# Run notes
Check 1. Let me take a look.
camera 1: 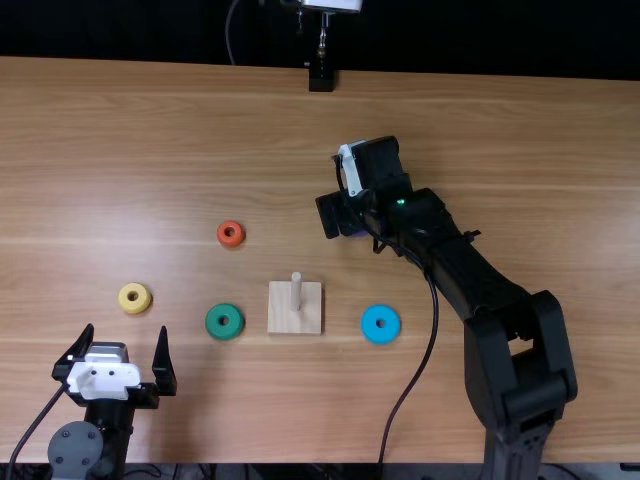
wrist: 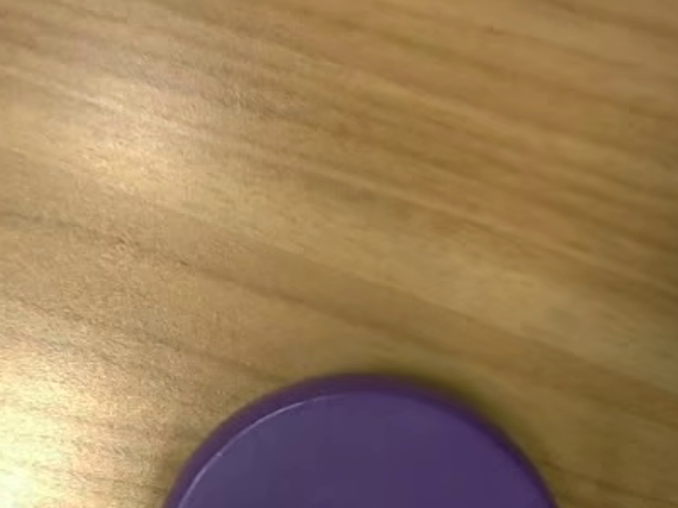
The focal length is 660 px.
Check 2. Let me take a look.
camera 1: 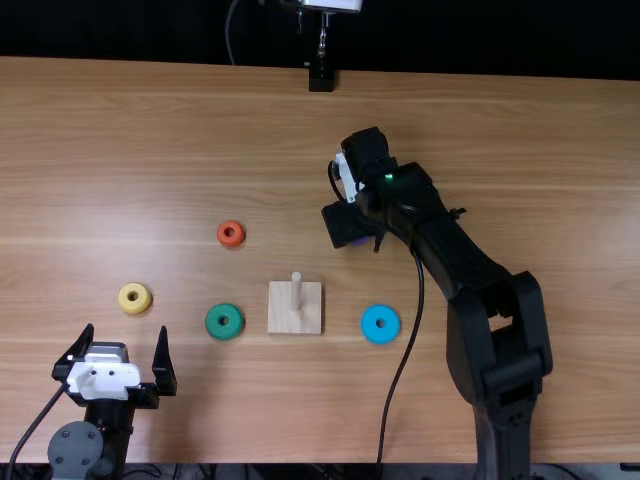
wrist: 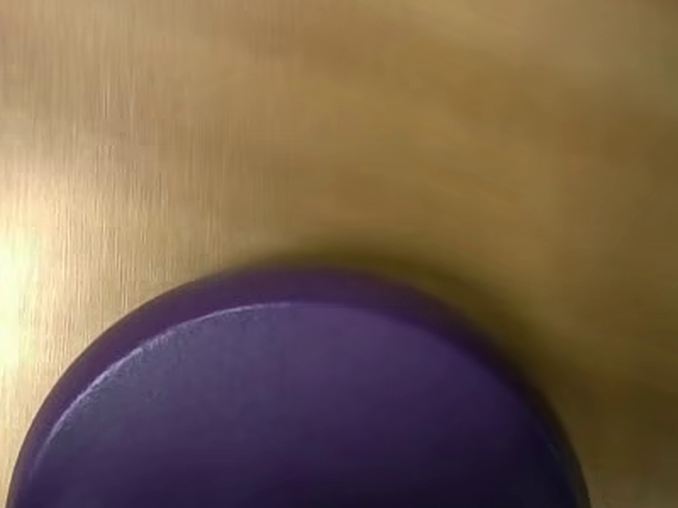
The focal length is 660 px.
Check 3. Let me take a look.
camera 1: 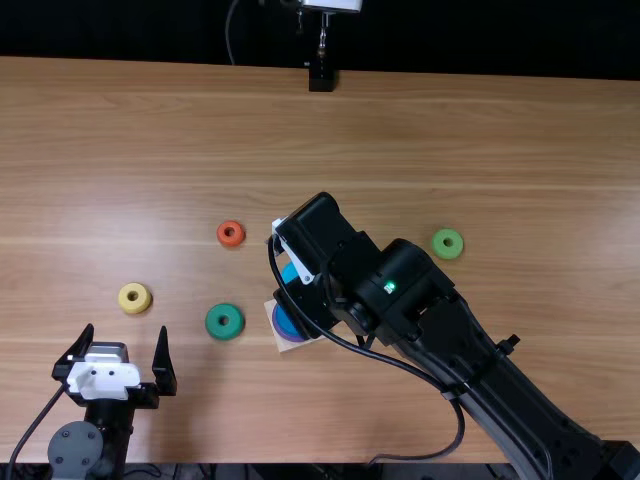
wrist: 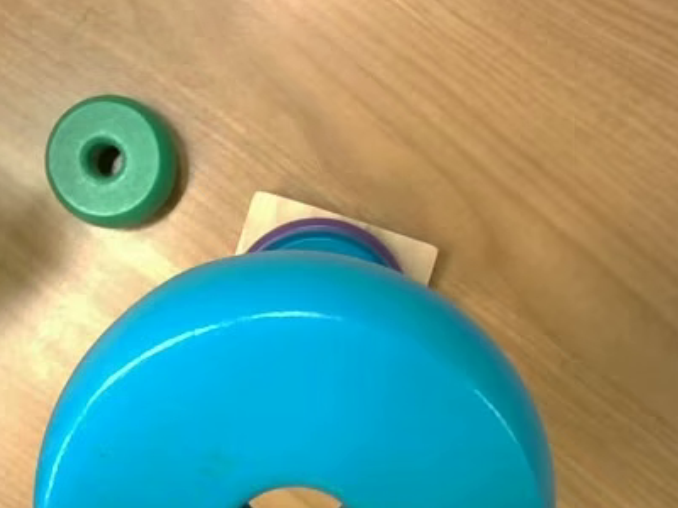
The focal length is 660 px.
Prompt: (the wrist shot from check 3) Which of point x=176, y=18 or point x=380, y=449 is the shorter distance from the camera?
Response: Point x=380, y=449 is nearer.

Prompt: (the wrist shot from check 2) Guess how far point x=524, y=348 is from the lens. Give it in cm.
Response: Close to 9.6 cm.

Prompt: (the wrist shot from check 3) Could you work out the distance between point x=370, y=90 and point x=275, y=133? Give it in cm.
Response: My estimate is 4.7 cm.

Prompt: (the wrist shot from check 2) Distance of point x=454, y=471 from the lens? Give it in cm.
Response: 7.5 cm from the camera.

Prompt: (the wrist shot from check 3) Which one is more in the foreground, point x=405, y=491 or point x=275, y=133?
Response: Point x=405, y=491 is in front.

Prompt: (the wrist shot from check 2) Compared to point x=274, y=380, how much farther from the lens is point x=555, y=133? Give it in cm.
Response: By about 2.0 cm.

